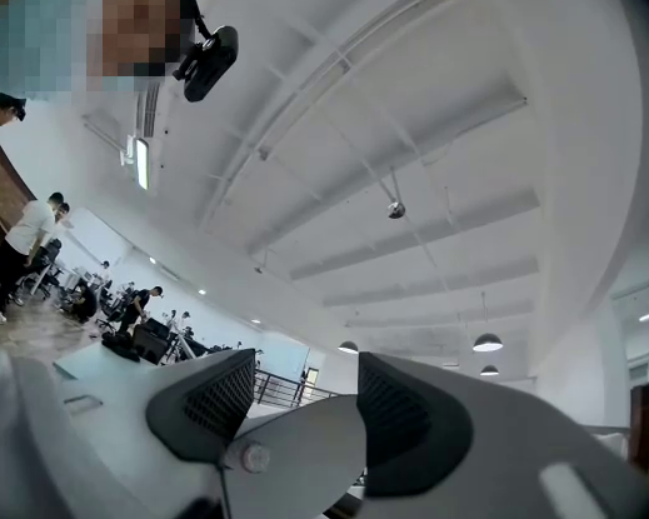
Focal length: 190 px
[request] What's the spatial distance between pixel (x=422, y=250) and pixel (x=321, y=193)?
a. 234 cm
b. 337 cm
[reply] a. 234 cm
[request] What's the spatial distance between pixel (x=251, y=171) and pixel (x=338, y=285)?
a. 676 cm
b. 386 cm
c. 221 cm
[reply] b. 386 cm
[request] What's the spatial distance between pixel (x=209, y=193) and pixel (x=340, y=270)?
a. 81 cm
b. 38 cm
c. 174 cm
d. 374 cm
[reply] d. 374 cm
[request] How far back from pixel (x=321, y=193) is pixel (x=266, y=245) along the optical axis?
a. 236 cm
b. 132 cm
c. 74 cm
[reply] b. 132 cm
